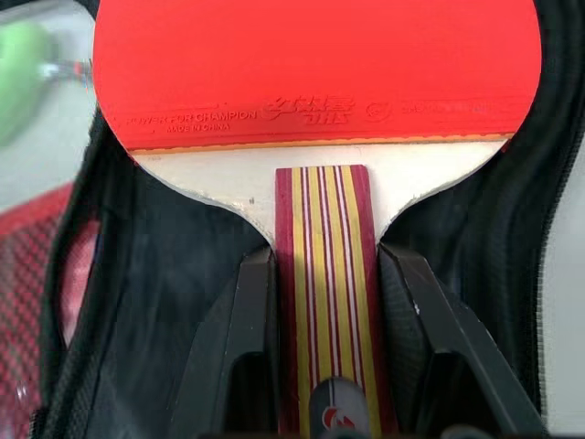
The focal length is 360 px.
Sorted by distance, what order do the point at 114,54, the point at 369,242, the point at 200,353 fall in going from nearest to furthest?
the point at 200,353, the point at 369,242, the point at 114,54

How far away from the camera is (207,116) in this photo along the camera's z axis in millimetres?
109

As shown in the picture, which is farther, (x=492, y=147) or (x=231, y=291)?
(x=492, y=147)

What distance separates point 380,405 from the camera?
74 millimetres

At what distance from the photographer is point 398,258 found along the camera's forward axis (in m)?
0.075

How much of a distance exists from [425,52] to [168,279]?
10.8 centimetres

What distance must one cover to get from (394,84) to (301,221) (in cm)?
5.2

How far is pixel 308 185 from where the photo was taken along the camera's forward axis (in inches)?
3.87

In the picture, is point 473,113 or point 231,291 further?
point 473,113

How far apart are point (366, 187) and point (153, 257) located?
0.075m

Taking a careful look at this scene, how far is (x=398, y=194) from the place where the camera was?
0.099 metres

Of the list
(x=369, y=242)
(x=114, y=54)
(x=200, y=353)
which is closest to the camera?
(x=200, y=353)

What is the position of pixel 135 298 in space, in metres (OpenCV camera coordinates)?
(-0.050, 0.026, 0.118)

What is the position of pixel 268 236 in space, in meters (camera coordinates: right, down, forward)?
(-0.005, 0.005, 0.095)

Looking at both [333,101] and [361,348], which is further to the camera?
[333,101]

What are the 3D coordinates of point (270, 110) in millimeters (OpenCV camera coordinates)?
(-5, -32, 107)

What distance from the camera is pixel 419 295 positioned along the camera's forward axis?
67 millimetres

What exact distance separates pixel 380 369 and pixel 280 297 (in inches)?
1.03

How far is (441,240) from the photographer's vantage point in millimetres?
117

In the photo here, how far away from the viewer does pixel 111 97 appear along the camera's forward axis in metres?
0.112

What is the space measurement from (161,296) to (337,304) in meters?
0.064

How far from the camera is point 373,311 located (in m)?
0.080
